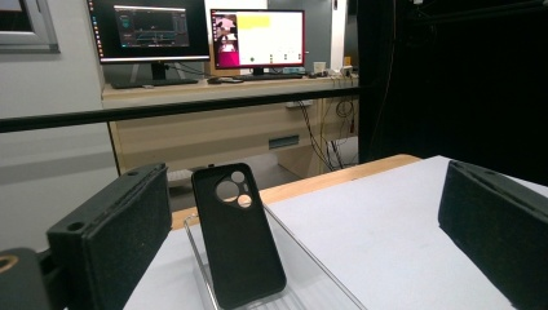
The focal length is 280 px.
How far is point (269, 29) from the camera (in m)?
1.81
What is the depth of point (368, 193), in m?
0.54
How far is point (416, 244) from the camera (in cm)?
38.6
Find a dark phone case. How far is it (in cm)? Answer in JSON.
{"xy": [248, 274], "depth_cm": 30.7}
